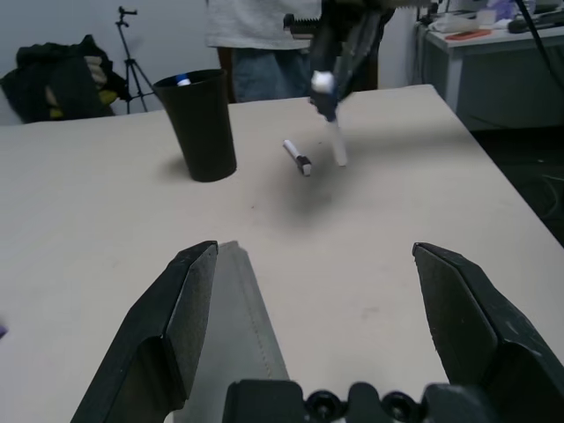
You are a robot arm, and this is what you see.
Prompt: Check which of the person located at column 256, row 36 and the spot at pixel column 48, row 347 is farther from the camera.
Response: The person located at column 256, row 36.

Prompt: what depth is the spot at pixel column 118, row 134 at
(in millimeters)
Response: ~644 millimeters.

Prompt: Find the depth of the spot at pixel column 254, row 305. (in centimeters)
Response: ~21 centimeters.

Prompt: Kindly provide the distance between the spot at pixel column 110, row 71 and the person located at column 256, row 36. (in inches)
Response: ~47 inches.

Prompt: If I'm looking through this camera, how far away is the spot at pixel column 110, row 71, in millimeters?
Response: ~1600 millimeters.

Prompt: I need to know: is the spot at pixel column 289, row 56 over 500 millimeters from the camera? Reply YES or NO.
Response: YES.

